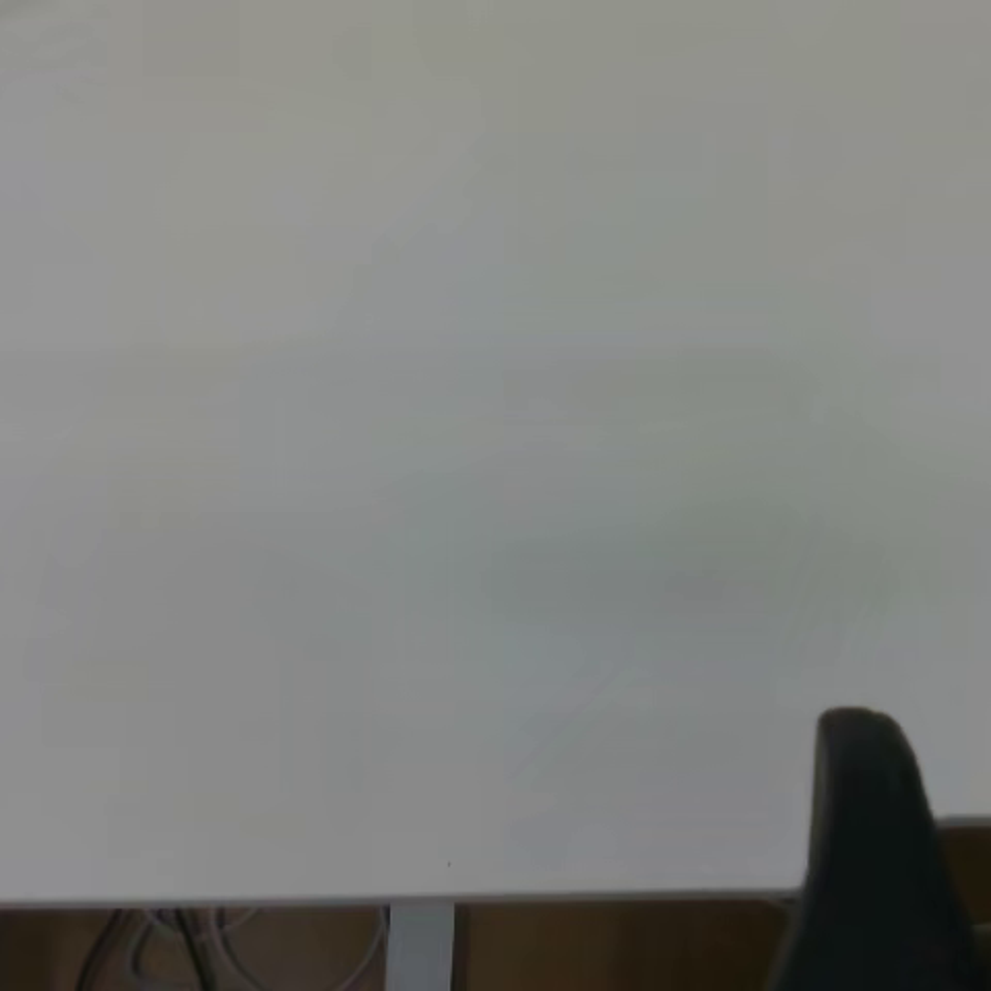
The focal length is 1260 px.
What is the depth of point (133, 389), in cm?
53.4
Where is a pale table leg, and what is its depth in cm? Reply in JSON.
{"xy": [420, 946], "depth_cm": 122.7}
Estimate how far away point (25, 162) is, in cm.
58.5
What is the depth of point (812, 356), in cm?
53.4
